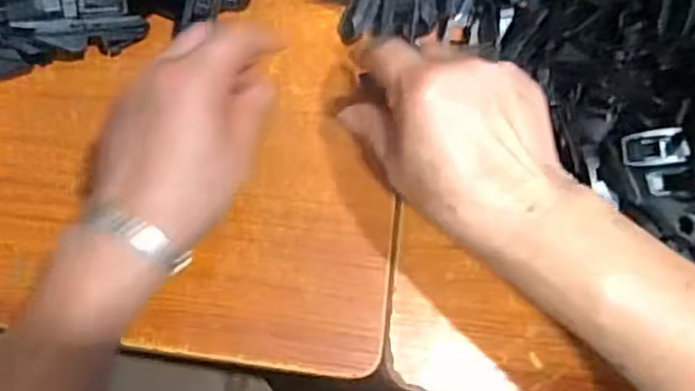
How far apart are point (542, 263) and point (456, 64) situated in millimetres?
103

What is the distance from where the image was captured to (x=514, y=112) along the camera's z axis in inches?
13.29

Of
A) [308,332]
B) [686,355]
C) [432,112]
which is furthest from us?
[308,332]

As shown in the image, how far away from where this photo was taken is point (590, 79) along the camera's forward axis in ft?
1.365

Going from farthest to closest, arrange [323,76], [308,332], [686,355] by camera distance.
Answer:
[323,76]
[308,332]
[686,355]

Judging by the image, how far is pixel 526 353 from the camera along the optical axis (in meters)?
0.390

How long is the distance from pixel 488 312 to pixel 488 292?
1.1 cm

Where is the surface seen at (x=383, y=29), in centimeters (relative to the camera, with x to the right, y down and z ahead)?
(2.1, -10.3, 42.8)

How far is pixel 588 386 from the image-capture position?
1.268ft

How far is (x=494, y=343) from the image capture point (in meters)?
0.389

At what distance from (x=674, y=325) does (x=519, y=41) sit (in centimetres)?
20.1

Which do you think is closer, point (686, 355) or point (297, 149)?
point (686, 355)

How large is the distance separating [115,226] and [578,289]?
20.5 centimetres

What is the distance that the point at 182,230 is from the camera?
0.980 feet

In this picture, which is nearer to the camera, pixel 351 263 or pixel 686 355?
pixel 686 355

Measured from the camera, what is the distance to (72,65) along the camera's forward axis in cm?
42.4

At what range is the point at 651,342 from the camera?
11.64 inches

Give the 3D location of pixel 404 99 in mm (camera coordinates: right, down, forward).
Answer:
(26, -46, 335)

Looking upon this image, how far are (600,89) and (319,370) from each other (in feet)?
0.740

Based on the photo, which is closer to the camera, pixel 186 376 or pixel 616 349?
pixel 616 349

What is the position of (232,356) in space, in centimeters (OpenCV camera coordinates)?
(-6.6, 9.3, 37.8)

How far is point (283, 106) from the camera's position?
16.63 inches

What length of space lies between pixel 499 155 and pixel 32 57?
29.5 cm
